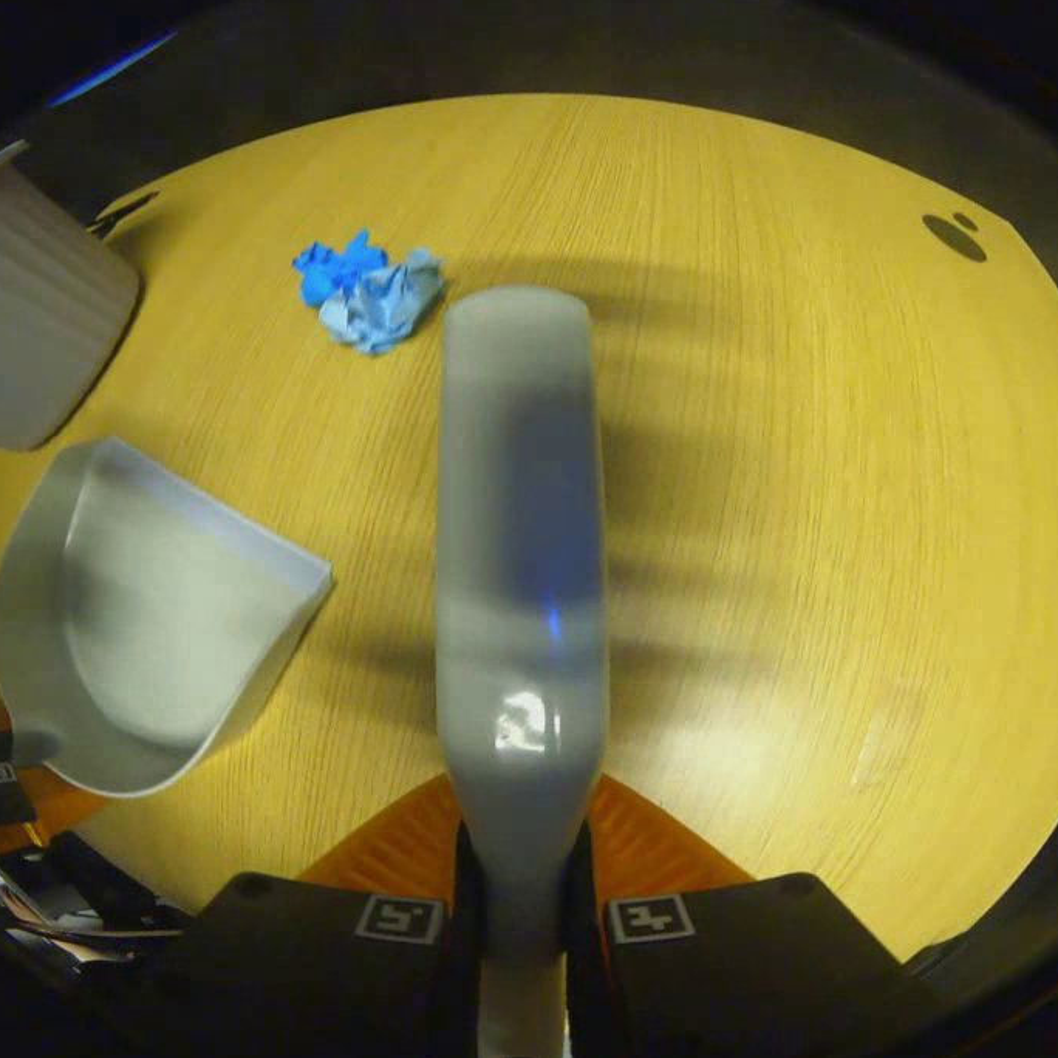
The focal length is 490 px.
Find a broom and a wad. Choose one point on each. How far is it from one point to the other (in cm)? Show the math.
Broom: at (517, 563), depth ~ 9.0 cm
Wad: at (373, 293), depth ~ 16.2 cm
Gap in the image plane ~ 13.2 cm
Depth gap = 16.2 - 9.0 = 7.2 cm
Total distance = sqrt(gap in the image plane**2 + depth gap**2) = sqrt(13.2**2 + 7.2**2) = 15.0 cm
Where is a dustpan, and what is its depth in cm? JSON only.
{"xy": [149, 625], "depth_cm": 19.2}
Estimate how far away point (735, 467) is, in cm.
16.2
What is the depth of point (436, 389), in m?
0.181
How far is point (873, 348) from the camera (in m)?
0.157
